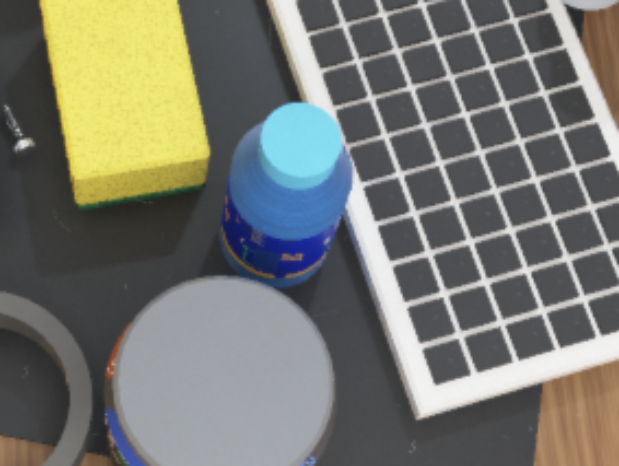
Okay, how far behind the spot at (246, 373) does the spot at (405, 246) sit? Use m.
0.110 m.
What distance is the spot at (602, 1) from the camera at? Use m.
0.701 m.
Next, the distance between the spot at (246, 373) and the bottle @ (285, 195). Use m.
0.073 m.
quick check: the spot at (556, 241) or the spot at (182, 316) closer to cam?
The spot at (182, 316).
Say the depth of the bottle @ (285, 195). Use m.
0.562 m.
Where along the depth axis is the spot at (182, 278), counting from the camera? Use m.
0.643 m.
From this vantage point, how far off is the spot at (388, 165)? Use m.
0.653 m.
